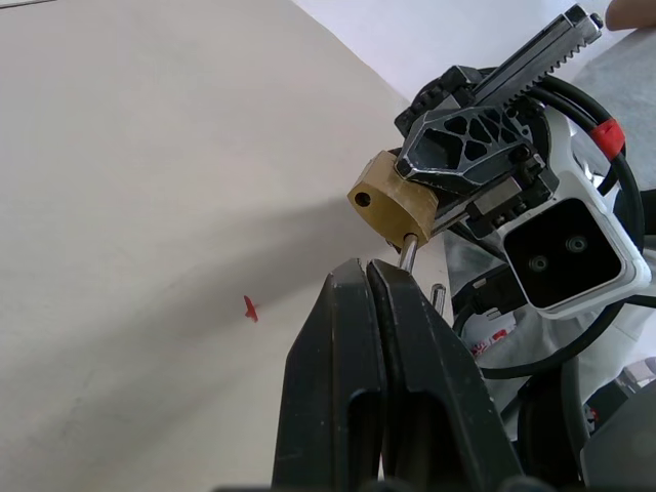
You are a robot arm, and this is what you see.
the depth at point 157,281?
around 0.192m
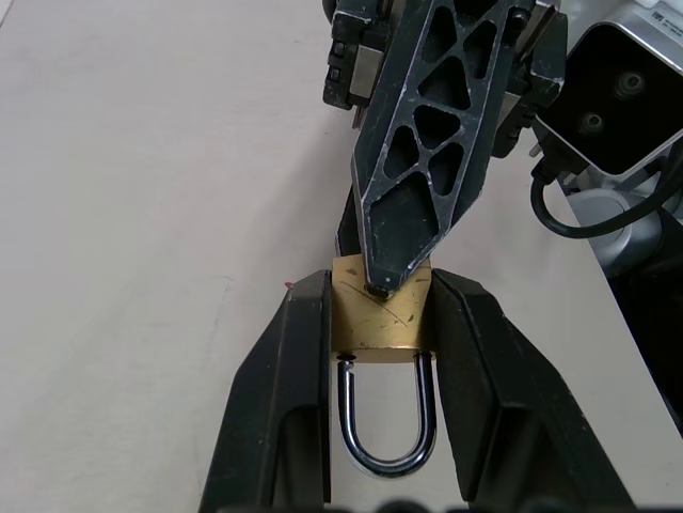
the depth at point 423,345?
around 0.091m
